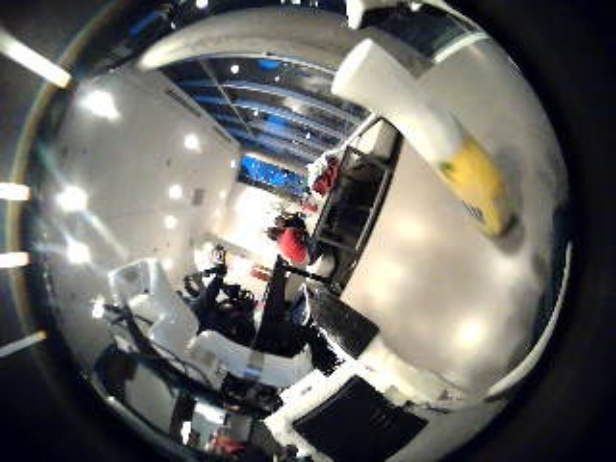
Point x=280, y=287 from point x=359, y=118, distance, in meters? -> 3.11 metres.
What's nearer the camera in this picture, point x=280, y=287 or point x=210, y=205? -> Point x=280, y=287.
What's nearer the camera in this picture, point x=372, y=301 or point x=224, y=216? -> Point x=372, y=301.
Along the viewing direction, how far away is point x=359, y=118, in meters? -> 2.30 metres.
